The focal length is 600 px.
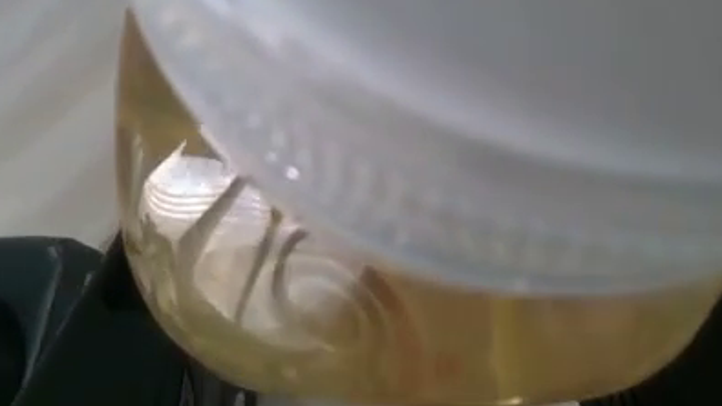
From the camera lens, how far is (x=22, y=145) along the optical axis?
0.21 m

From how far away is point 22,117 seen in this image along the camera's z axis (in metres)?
0.21

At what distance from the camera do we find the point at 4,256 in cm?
12.5

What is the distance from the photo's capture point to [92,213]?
0.23 meters

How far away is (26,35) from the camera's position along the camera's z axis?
0.653 ft

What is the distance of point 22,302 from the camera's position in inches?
4.67

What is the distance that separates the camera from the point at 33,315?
0.12 meters

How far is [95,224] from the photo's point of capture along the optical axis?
0.751 feet
